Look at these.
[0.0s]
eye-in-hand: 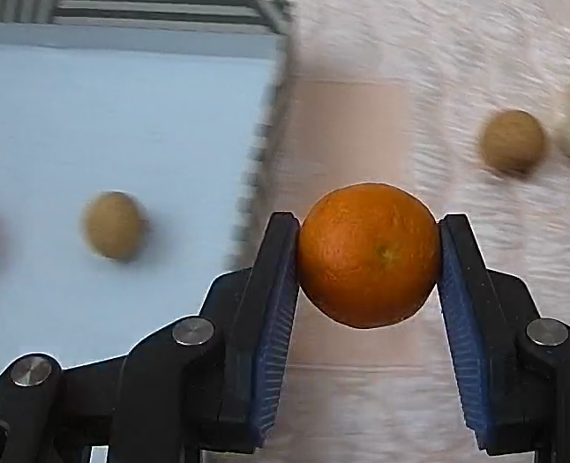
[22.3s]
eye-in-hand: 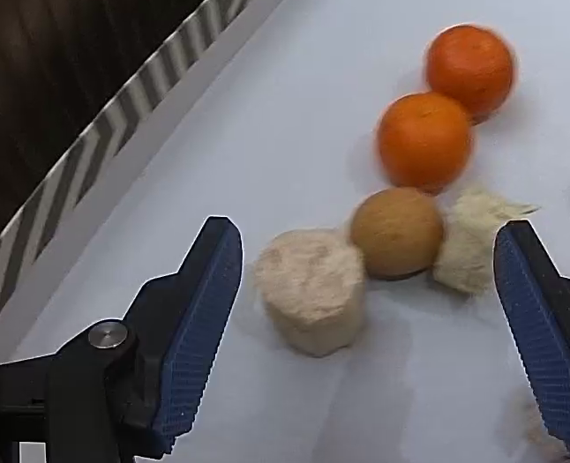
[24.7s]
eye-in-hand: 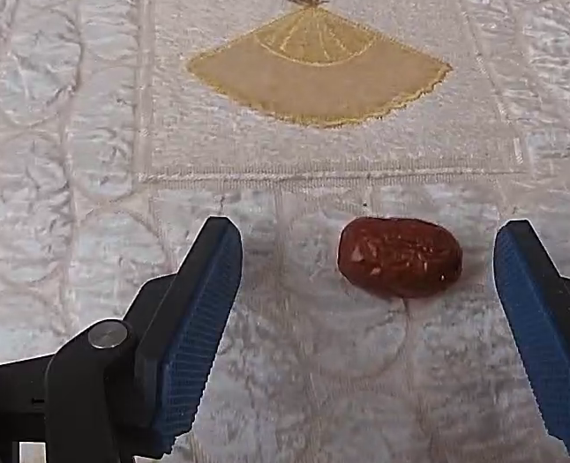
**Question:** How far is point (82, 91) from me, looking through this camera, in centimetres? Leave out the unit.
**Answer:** 15.2

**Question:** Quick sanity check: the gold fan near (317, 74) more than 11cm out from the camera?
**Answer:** Yes

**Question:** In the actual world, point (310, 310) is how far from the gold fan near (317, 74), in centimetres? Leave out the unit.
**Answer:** 6.8

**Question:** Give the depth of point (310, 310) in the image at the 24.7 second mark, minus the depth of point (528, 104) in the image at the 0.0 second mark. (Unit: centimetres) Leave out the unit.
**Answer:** -10.0

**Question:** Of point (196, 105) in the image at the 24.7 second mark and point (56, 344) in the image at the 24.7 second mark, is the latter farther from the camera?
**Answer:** No

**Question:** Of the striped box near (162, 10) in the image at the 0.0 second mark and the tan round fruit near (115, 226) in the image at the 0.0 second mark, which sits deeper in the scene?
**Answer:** striped box

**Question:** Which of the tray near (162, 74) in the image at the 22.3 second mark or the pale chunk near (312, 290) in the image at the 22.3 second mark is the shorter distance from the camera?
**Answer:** pale chunk

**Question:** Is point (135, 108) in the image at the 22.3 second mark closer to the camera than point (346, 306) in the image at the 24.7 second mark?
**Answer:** No

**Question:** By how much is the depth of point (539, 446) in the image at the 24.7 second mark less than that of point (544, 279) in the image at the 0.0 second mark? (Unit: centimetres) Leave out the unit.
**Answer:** 7.3

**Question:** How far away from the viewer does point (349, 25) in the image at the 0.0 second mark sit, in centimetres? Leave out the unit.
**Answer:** 26.4

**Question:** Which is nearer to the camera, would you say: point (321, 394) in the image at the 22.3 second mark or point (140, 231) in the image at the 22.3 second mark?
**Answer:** point (321, 394) in the image at the 22.3 second mark

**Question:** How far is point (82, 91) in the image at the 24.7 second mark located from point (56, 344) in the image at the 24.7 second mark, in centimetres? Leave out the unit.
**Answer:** 7.3

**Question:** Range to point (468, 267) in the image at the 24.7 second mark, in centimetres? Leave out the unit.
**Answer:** 13.4

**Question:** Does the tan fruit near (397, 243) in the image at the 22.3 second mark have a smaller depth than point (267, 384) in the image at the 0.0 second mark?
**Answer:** No

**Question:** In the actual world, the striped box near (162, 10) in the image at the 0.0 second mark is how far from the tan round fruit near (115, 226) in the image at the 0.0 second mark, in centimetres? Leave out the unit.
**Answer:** 11.1

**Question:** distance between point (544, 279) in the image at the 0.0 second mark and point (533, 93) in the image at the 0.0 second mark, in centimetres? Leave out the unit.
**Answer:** 9.9

